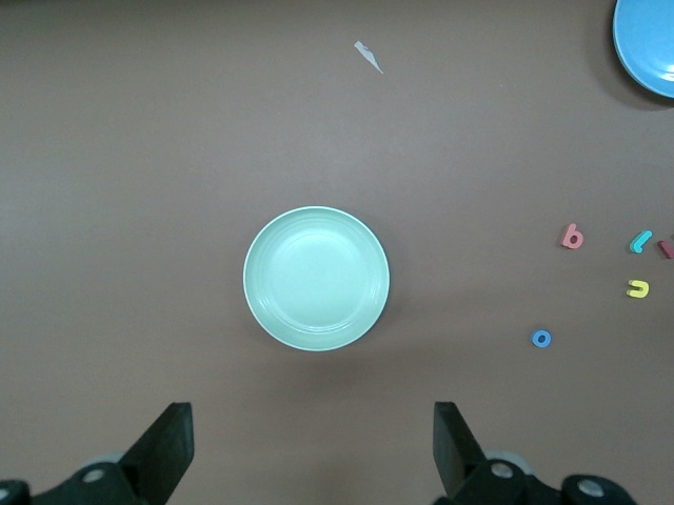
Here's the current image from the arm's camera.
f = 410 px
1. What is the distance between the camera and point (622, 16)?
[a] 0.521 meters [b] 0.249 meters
[a]
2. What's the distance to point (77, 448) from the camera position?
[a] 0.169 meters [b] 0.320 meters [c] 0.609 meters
[c]
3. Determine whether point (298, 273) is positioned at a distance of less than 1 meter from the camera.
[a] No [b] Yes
[b]
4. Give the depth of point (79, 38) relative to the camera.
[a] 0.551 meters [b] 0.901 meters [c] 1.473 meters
[a]
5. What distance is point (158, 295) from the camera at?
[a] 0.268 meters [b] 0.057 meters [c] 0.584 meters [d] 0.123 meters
[c]
